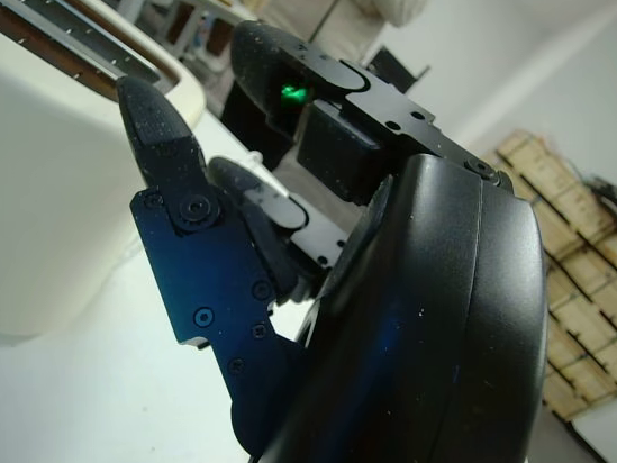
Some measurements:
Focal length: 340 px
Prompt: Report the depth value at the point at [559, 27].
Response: 96.2 inches.

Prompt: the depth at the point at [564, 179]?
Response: 92.8 inches.

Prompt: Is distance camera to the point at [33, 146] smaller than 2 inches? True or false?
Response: False.

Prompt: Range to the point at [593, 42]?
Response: 91.7 inches.

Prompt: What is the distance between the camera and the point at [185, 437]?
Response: 9.2 inches.

